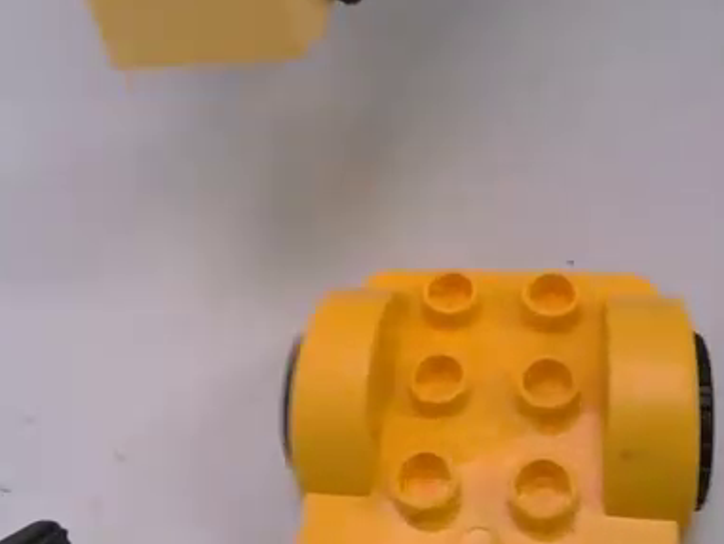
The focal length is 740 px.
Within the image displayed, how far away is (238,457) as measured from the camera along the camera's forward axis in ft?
0.454

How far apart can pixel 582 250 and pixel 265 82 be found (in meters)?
0.107

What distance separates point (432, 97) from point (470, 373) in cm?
10.4

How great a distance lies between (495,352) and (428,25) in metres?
0.132

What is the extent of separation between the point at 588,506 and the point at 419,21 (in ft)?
0.530

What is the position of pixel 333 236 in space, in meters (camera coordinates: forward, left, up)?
(0.170, 0.006, 0.008)

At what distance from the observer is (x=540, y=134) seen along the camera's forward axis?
178mm

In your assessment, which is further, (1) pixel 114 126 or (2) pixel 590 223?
(1) pixel 114 126

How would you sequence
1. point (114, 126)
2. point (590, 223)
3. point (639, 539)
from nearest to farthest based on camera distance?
point (639, 539)
point (590, 223)
point (114, 126)

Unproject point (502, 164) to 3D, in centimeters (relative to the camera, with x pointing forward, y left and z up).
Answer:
(17.4, -3.3, 2.5)

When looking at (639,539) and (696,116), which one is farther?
(696,116)

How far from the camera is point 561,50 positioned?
198 millimetres

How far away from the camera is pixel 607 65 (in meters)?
0.190

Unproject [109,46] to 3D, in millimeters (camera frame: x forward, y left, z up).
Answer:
(119, 39, 35)

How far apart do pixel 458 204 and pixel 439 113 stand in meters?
0.033

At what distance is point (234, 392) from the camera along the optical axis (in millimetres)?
148

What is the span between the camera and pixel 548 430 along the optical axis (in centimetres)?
10.5

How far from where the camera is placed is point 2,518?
140mm

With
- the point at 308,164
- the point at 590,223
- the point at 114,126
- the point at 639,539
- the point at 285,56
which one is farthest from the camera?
the point at 114,126

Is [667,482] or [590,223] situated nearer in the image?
[667,482]

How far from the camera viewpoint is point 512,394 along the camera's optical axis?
0.360 feet

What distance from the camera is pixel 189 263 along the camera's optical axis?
174mm
